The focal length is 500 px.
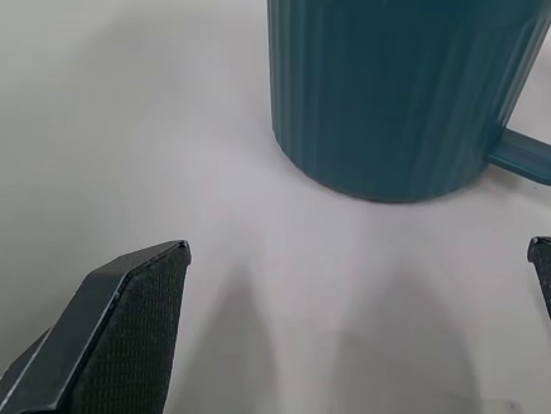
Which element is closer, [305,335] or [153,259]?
[153,259]

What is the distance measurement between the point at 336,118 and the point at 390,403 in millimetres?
70

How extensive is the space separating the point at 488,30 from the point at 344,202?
0.059 m

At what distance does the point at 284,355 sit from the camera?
0.110 metres

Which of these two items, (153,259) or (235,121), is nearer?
(153,259)

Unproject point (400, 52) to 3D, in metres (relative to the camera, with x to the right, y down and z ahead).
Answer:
(0.026, -0.032, 0.104)

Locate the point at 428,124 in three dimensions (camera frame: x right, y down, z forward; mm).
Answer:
(38, -20, 121)

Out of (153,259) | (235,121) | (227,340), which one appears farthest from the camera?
(235,121)

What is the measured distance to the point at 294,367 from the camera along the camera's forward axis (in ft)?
0.355

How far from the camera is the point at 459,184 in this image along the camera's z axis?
0.142 m

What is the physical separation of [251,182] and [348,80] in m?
0.046

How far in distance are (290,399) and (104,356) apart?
51mm

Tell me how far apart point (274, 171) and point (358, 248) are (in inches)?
1.48

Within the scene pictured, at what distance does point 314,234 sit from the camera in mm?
133

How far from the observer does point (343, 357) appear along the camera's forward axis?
0.360ft

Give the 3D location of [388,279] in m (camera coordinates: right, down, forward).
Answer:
(0.029, 0.018, 0.123)

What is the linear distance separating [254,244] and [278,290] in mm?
16

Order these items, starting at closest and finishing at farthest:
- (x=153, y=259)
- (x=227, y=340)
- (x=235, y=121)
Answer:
(x=153, y=259)
(x=227, y=340)
(x=235, y=121)

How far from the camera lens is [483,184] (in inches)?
5.66

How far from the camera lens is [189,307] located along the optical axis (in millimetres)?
118

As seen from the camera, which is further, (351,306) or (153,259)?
(351,306)

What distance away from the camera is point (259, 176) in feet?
0.491

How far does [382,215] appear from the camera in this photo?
13.8 centimetres
